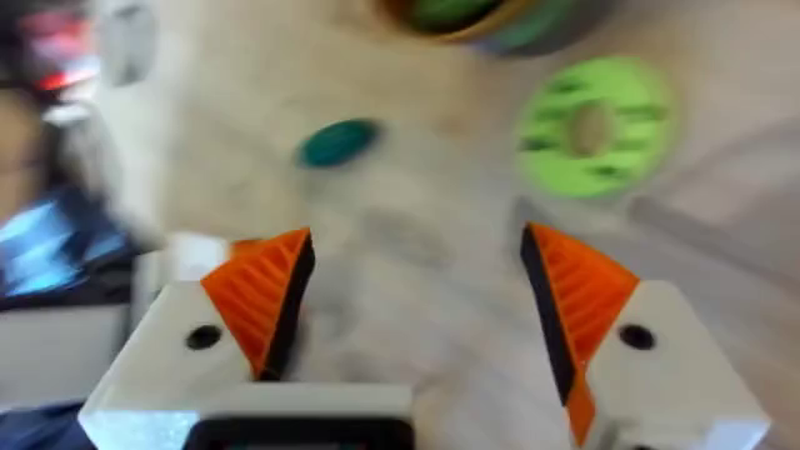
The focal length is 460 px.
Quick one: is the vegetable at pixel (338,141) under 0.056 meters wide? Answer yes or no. Yes
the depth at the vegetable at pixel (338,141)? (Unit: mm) Around 415 millimeters
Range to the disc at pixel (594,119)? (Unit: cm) Around 30.1 centimeters
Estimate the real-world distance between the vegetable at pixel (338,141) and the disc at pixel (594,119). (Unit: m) Around 0.218 meters
